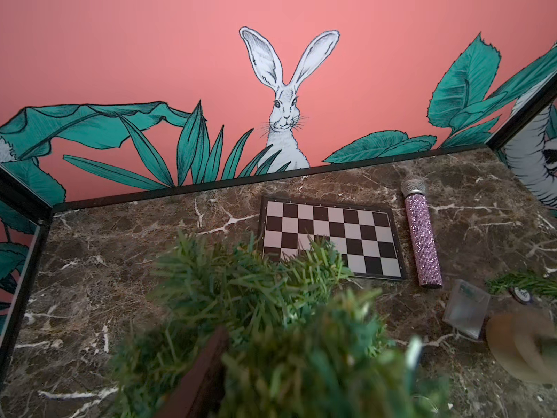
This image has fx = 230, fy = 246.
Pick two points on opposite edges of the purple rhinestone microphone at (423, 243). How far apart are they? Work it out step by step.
Physical size ≈ 23.3 cm
Edges: (411, 175), (432, 288)
Size in the image = √((432 − 411)² + (288 − 175)²) = 115 px
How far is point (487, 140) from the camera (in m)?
0.722
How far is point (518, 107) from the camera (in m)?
0.638
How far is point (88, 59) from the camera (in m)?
0.331
